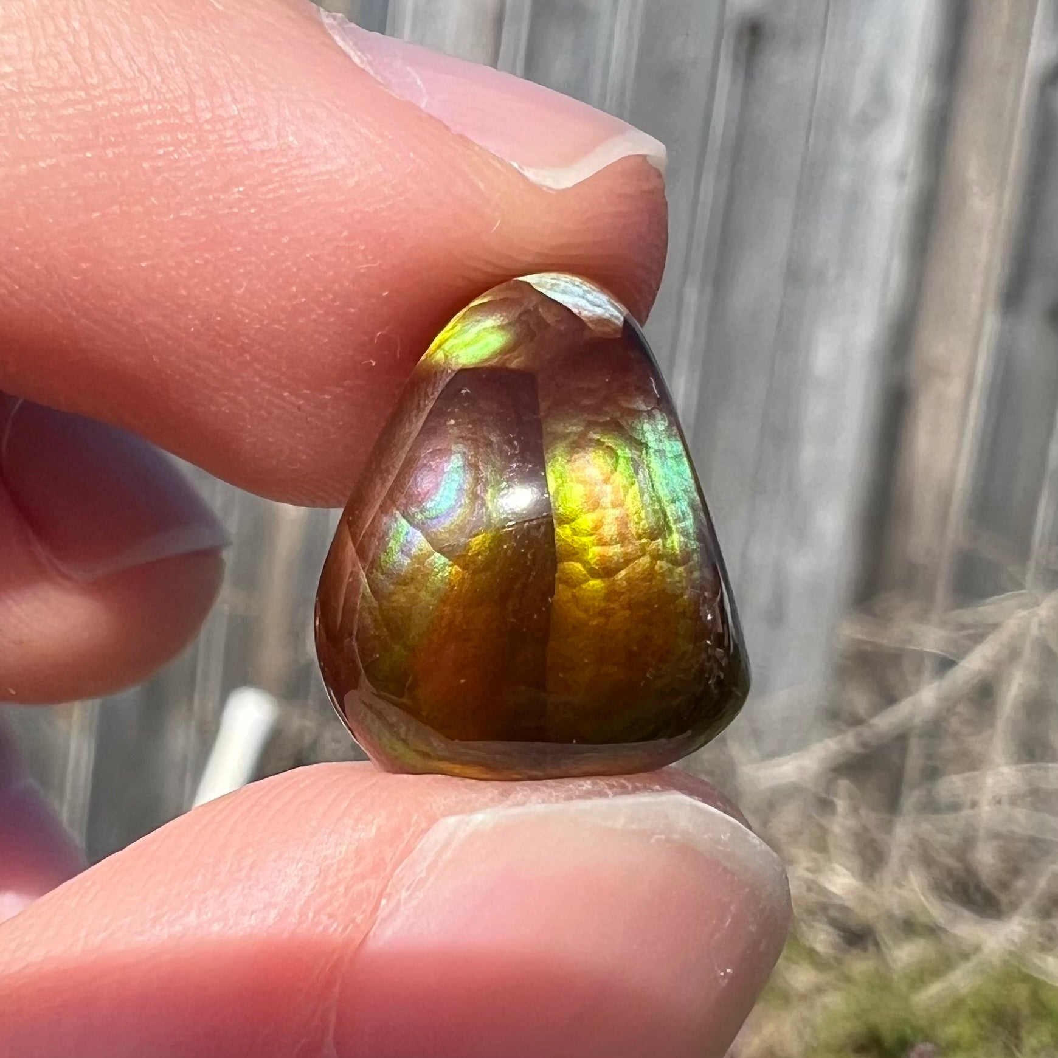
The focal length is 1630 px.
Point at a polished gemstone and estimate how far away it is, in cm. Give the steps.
Pixel: (532, 557)
Edge pixels: (520, 777), (545, 274)
Size in the image = √((545 - 520)² + (777 - 274)²) = 504 px
Physical size ≈ 1.7 cm
Distance from the camera = focal length × physical size / size in the image = 1630 × 1.7 / 504 = 5.5 cm
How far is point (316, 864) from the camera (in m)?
0.055
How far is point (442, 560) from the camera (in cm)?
5.4
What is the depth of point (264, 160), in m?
0.059
